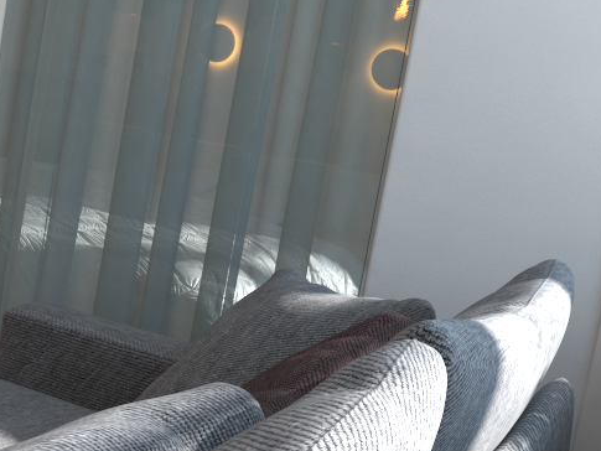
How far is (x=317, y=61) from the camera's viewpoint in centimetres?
225

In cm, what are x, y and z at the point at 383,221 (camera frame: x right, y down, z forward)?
(16, -1, 222)

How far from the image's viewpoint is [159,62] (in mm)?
2382

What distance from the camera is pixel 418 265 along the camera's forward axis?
2.20 m

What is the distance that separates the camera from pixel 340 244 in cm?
225

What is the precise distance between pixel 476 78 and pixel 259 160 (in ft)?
1.56

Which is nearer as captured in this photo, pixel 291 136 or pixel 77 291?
pixel 291 136

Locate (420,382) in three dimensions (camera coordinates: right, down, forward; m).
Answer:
(0.09, 0.12, 0.83)

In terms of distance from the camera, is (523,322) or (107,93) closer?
(523,322)

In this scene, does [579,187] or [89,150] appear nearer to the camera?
[579,187]

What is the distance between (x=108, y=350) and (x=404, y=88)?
30.4 inches

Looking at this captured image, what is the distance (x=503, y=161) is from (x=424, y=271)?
0.86 feet

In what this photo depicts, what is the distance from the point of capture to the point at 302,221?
228cm

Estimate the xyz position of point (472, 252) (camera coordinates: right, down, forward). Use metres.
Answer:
(0.33, 0.05, 2.16)

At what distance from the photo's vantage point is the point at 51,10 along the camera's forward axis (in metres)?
2.47

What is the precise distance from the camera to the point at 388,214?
7.27 ft

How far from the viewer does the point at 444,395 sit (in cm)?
86

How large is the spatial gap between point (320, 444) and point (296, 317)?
1122 mm

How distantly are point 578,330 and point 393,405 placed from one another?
141 cm

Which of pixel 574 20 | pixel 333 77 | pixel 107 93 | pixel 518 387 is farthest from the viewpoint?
pixel 107 93

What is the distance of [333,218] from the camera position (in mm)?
2257

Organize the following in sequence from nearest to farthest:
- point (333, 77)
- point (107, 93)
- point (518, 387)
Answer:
point (518, 387) < point (333, 77) < point (107, 93)

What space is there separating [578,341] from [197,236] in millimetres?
805
